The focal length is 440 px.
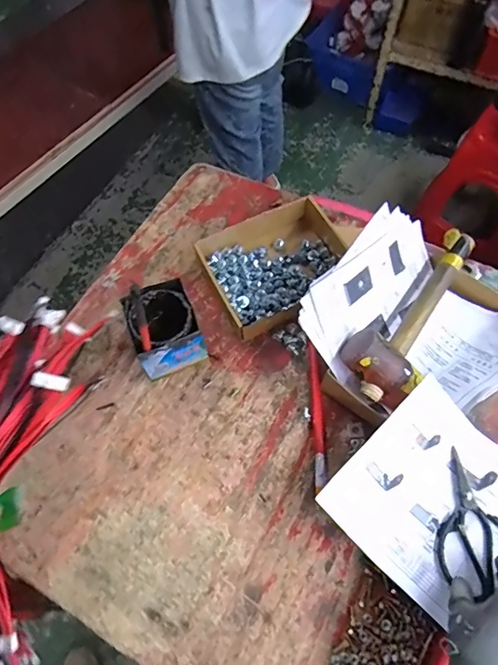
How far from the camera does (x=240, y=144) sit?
128.2 centimetres

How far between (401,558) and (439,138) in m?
1.735

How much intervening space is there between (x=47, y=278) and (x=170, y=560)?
1.282 metres

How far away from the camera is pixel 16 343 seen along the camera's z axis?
1.799ft

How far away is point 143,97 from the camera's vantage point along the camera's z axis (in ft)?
4.722

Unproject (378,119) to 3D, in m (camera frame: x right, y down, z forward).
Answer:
(0.516, -0.847, 1.769)

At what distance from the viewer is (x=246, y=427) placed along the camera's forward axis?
0.632 metres

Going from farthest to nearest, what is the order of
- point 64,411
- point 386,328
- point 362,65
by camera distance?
point 362,65 → point 386,328 → point 64,411

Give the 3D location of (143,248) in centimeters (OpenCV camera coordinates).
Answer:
(-18.3, -14.5, 77.1)

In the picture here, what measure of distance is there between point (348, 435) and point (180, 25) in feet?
3.075

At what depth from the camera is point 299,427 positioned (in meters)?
0.630

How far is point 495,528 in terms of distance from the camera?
1.652 ft

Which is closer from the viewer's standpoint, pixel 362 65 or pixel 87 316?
pixel 87 316

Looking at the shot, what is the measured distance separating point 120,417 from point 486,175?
48.19 inches

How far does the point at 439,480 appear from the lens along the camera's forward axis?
1.736 ft

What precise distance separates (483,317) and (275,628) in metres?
0.503

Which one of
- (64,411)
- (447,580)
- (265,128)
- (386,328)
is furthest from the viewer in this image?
(265,128)

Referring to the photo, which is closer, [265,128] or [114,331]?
[114,331]

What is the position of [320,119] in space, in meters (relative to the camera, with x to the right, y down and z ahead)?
(0.302, -0.897, 1.875)

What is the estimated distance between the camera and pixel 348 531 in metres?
0.494

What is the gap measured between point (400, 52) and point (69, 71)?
1120mm

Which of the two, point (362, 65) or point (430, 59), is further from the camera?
point (362, 65)

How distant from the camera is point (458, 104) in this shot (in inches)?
65.36
